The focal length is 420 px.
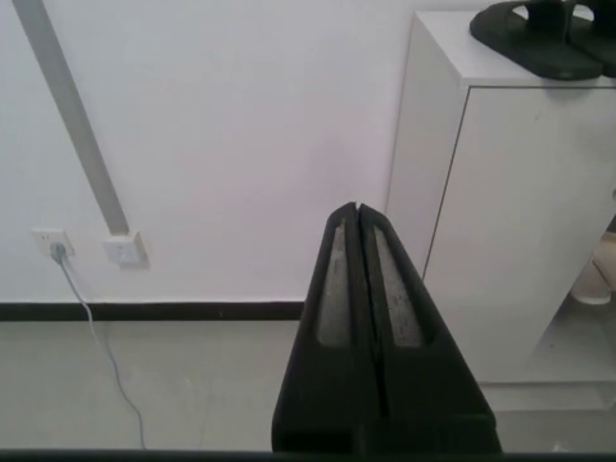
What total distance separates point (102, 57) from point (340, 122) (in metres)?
0.441

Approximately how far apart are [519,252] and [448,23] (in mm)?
371

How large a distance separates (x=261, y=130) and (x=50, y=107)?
1.273 feet

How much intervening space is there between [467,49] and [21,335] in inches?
49.35

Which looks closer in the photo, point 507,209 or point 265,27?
point 507,209

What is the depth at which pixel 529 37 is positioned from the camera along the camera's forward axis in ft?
1.717

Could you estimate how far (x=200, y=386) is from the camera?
105.1 cm

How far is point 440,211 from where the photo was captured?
1.924ft

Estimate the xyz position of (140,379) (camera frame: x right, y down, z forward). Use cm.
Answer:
(-42.4, 37.4, 105.9)

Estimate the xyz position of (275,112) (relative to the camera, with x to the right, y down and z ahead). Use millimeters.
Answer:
(-64, -228, 810)

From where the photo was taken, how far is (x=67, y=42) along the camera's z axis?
72.8 centimetres

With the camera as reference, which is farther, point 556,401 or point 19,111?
point 556,401

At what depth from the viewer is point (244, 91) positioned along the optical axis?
78.5 centimetres

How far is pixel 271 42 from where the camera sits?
736 mm

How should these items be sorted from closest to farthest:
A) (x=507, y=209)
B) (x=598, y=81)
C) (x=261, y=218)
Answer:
(x=598, y=81)
(x=507, y=209)
(x=261, y=218)

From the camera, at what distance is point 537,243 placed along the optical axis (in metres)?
0.642

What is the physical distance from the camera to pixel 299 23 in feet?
2.362

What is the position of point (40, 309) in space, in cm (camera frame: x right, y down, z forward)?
(-71.6, 21.1, 113.0)

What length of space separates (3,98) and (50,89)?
0.100 metres

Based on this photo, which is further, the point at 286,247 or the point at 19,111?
the point at 286,247

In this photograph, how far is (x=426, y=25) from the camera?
0.629m

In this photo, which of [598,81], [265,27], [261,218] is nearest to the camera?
[598,81]

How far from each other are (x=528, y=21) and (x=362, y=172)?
1.349ft
